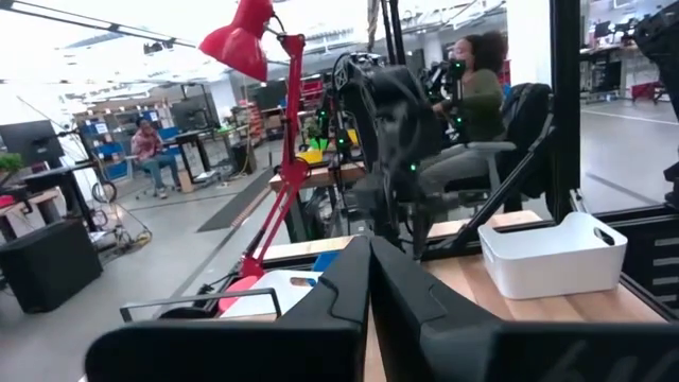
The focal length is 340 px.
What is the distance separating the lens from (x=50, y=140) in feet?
11.488

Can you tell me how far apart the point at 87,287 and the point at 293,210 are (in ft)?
7.426

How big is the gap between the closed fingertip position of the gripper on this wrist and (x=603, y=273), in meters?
0.600

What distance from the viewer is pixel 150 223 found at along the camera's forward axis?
14.179ft

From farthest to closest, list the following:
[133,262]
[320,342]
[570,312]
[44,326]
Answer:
[133,262]
[44,326]
[570,312]
[320,342]

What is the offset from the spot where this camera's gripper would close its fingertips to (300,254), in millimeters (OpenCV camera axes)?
(-114, 134, 763)

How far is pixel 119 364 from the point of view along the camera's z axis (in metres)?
0.034

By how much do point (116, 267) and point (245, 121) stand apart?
2.719m

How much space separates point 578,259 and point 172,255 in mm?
3384

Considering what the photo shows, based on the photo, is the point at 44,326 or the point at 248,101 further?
the point at 248,101

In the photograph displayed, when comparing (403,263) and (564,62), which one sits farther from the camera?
(564,62)

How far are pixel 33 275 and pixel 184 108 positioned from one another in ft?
9.887

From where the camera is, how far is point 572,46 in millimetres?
594

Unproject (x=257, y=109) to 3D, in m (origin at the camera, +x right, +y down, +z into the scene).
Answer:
(-1.242, -1.236, 5.049)

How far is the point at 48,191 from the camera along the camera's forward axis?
319.6 centimetres

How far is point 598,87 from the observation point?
515.1cm

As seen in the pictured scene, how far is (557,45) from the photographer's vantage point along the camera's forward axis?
59.7cm

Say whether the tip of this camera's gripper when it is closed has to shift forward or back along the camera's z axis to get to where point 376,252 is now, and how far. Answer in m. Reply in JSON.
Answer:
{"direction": "back", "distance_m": 0.019}

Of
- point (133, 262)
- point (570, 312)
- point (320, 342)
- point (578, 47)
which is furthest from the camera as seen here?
point (133, 262)

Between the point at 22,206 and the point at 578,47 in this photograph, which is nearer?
the point at 578,47

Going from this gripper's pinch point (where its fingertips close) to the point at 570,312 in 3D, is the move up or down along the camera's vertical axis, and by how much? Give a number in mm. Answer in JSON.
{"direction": "down", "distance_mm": 162}

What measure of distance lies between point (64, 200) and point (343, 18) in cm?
378.1

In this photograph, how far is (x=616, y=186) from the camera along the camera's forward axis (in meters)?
2.844

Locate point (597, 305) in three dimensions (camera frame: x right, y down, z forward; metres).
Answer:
(0.394, 0.171, 0.523)

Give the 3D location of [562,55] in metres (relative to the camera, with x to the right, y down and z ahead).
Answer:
(0.391, -0.244, 0.601)

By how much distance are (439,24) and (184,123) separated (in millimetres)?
3772

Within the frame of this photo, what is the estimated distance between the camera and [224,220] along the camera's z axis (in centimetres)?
391.2
